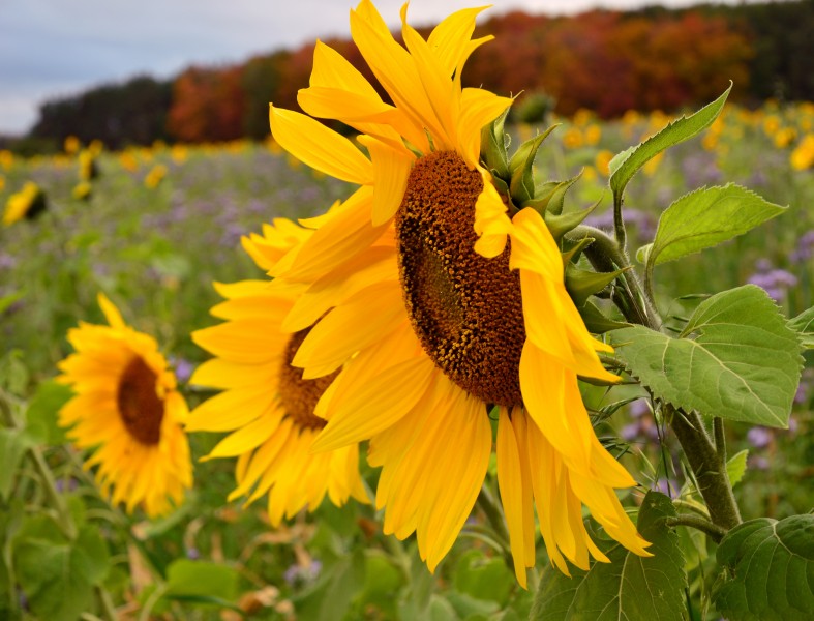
The actual length of the sunflower center disc seen at x=458, y=282 is close to 10.4 cm.
Comparing how far the hairy stem seen at x=679, y=420 and the sunflower seen at x=269, y=392 are from the camera, the nearer is the hairy stem.
